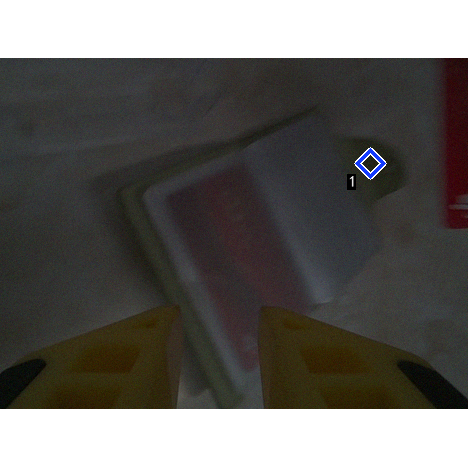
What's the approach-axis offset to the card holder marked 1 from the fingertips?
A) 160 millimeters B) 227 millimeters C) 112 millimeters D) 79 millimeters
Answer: A
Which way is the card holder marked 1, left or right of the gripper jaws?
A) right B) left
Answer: A
